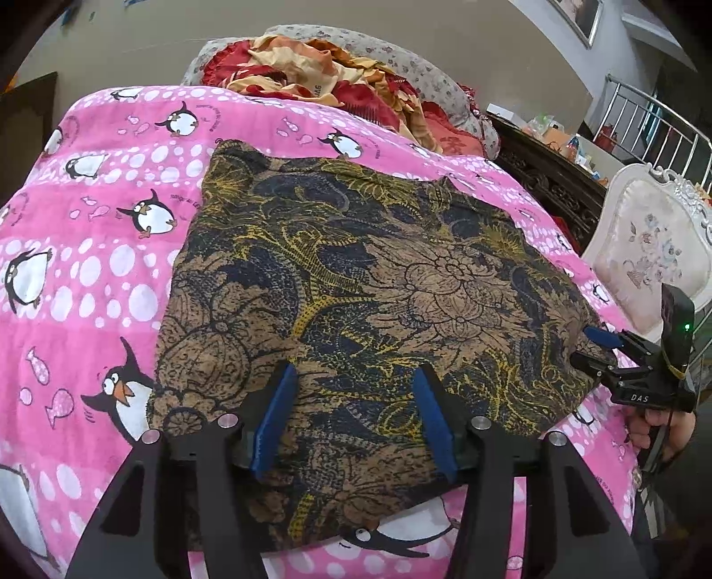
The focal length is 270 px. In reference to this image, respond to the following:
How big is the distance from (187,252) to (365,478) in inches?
5.60

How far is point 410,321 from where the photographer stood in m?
0.153

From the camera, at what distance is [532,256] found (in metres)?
0.304

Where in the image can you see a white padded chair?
[654,254]

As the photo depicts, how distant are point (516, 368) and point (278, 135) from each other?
300 millimetres

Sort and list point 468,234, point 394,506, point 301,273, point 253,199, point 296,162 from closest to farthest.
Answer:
point 394,506, point 301,273, point 253,199, point 296,162, point 468,234

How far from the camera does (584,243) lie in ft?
2.780

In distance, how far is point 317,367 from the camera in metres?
0.119

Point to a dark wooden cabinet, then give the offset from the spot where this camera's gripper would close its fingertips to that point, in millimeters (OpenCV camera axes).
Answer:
(552, 178), offset (925, -599, 823)

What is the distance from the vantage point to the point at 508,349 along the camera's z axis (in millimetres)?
150

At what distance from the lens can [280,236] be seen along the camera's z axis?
158 millimetres

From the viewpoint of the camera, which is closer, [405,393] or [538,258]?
[405,393]

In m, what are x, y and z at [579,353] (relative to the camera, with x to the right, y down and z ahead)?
(0.221, 0.055, 0.200)

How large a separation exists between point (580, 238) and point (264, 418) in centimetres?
130.2

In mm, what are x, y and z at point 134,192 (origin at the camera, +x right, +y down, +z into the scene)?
(-177, -84, 152)

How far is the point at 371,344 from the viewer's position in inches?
5.32

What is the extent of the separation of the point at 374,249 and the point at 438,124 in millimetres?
970

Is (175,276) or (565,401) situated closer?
(175,276)

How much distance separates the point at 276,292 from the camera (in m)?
0.132

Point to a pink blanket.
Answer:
(89,276)
